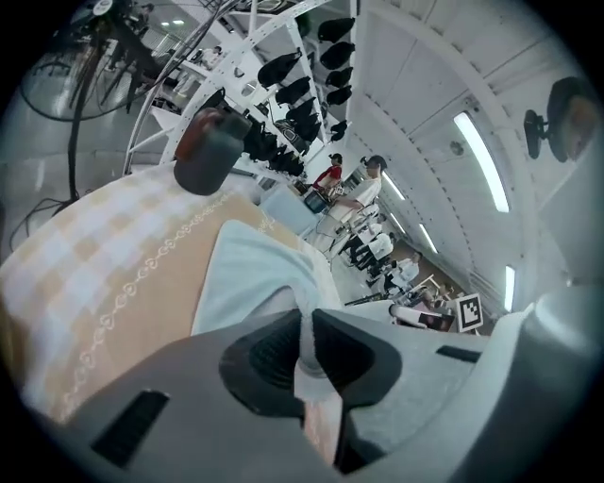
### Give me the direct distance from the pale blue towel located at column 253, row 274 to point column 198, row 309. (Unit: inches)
It's about 5.6 in.

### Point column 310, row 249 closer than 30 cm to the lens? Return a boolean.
false

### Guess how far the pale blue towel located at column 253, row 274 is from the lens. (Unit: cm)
30.0 cm, roughly.

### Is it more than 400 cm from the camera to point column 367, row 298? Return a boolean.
false

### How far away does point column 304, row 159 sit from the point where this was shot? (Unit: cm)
Roughly 191.1 cm from the viewpoint.

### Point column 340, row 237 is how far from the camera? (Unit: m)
Depth: 1.604 m.

